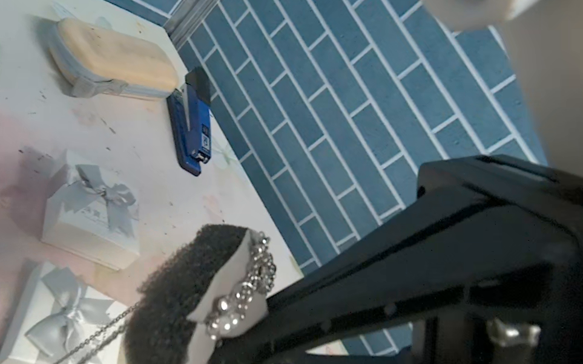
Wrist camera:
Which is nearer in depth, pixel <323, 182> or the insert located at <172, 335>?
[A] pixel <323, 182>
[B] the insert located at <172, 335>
[B]

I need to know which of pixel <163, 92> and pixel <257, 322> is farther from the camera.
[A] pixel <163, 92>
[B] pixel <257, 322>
[A]

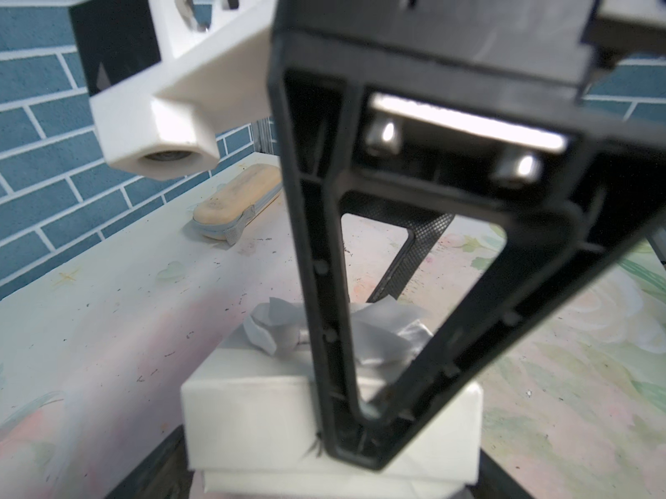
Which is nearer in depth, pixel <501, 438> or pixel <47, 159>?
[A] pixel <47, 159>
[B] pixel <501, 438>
[B]

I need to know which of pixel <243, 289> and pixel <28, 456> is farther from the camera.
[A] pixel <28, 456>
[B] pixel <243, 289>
[B]

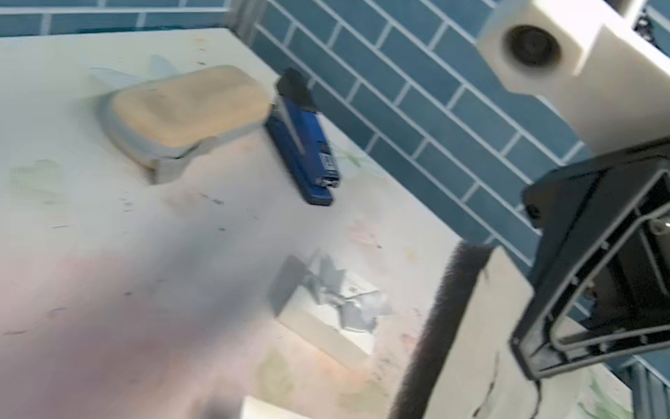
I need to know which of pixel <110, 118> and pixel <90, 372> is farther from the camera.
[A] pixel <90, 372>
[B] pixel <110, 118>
[B]

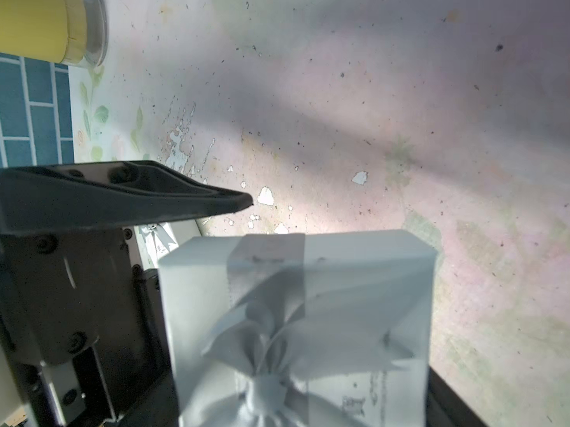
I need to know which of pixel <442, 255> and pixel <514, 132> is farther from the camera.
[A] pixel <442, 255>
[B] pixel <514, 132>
[A]

